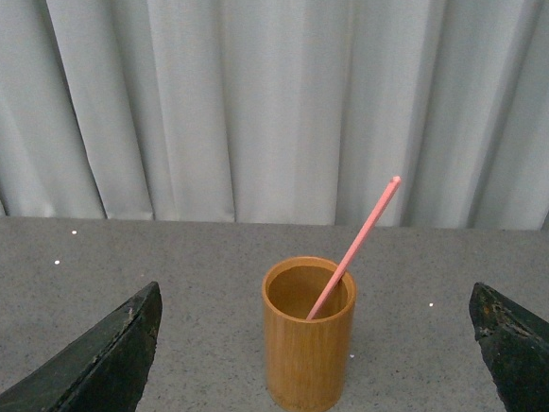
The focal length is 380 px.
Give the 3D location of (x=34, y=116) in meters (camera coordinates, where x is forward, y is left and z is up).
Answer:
(0.551, 0.353, 0.131)

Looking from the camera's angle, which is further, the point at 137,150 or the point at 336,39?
the point at 137,150

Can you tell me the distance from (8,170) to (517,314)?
2.446 feet

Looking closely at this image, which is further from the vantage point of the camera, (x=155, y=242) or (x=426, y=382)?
(x=155, y=242)

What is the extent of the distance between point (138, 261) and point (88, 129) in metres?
0.204

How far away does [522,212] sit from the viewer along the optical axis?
2.047ft

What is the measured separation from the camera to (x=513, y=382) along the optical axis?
8.3cm

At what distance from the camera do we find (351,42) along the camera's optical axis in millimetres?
511

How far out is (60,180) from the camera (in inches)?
23.99

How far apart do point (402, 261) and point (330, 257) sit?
0.104m

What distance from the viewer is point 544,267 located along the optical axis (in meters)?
0.532

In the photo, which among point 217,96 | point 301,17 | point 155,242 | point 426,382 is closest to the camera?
point 426,382

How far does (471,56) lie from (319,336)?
1.476 feet

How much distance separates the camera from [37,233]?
1.975 feet

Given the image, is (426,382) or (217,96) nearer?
(426,382)

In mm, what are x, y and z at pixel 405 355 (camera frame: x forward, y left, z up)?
(406, -143, -163)

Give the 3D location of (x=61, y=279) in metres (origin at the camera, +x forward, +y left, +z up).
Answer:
(0.513, 0.291, -0.101)

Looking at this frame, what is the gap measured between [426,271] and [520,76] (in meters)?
0.316

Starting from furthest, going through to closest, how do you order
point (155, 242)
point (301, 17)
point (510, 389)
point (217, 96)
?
point (155, 242) → point (217, 96) → point (301, 17) → point (510, 389)

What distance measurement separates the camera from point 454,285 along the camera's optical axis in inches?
19.64

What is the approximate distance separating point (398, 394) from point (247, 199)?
37.0cm

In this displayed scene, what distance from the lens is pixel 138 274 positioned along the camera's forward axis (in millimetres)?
521

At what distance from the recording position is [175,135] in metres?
0.548
